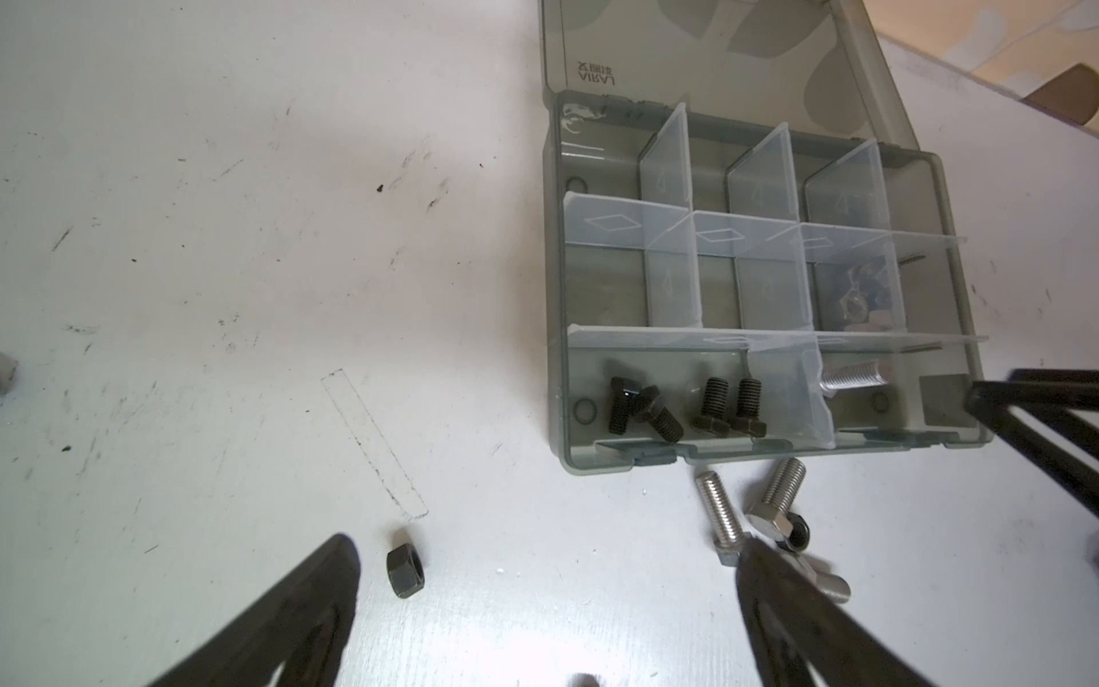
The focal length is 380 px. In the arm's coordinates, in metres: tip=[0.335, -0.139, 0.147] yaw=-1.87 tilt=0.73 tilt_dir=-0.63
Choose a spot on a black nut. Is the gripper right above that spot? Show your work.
Black nut: pixel (402, 561)
Spot straight below the gripper: (484, 486)
Error right in the image ≈ -0.041 m
Error up in the image ≈ -0.030 m
Image right, in the arm's axes = (cos(yaw), sin(yaw)) = (cos(-1.87), sin(-1.87)) = (-0.295, -0.956)
Image up, in the arm's axes = (-sin(yaw), cos(yaw)) = (0.956, -0.295)
Move = error right × image right + error up × image up = -0.041 × (-0.295, -0.956) + (-0.030) × (0.956, -0.295) = (-0.017, 0.048) m
Goal = tip + move = (0.335, -0.139) + (-0.017, 0.048) = (0.318, -0.091) m
Length of the move = √((-0.017)² + 0.048²) = 0.051 m
Lined up (within 0.02 m)? 0.051 ≥ 0.02, so no
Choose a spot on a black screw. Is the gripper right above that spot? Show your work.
Black screw: pixel (624, 387)
Spot straight below the gripper: (484, 486)
Error right in the image ≈ 0.082 m
Error up in the image ≈ 0.053 m
Image right, in the arm's axes = (cos(yaw), sin(yaw)) = (cos(-1.87), sin(-1.87)) = (-0.295, -0.956)
Image up, in the arm's axes = (-sin(yaw), cos(yaw)) = (0.956, -0.295)
Move = error right × image right + error up × image up = 0.082 × (-0.295, -0.956) + 0.053 × (0.956, -0.295) = (0.026, -0.094) m
Goal = tip + move = (0.335, -0.139) + (0.026, -0.094) = (0.361, -0.233) m
Length of the move = √(0.026² + (-0.094)²) = 0.098 m
Lined up (within 0.02 m)? 0.098 ≥ 0.02, so no
